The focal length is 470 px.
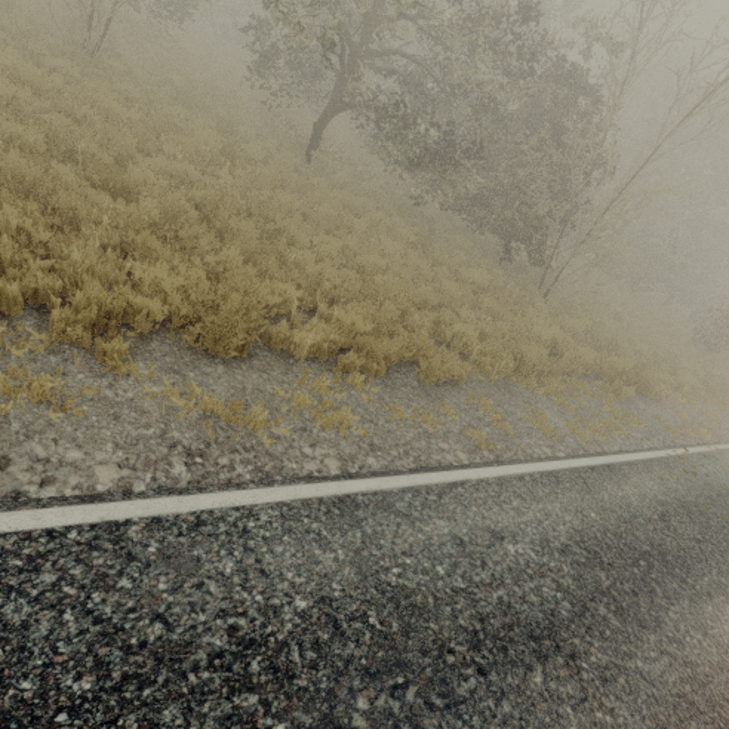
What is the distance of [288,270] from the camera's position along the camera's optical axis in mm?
8364

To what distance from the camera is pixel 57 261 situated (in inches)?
217

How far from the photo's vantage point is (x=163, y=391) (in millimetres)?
4641

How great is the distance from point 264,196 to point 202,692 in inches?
395

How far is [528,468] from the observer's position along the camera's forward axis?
20.4 ft

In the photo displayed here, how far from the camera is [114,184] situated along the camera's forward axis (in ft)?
25.0

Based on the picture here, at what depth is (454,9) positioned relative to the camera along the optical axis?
28587 mm

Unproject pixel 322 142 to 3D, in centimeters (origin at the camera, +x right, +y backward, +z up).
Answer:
(-151, -1888, 827)

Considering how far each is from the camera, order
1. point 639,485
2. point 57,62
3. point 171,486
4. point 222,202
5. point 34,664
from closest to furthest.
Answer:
point 34,664, point 171,486, point 639,485, point 222,202, point 57,62

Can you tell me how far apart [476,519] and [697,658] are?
257 centimetres

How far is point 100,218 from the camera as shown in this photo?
6.72 metres

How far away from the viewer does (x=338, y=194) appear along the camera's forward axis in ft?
46.3

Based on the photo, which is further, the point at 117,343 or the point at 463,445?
the point at 463,445

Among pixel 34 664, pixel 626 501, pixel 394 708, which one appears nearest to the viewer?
pixel 34 664

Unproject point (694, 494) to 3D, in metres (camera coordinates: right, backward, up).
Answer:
(5.87, -7.88, -2.32)

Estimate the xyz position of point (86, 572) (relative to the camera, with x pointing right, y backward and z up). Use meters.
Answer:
(-1.65, -2.86, -1.26)

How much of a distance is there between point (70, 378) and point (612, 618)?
5.53 metres

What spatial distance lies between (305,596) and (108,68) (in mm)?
15126

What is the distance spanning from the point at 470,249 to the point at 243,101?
11.2 m

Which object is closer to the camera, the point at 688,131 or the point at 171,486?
the point at 171,486

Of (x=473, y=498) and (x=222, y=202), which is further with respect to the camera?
(x=222, y=202)

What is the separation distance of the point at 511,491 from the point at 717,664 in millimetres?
2634

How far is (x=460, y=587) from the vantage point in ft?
12.7
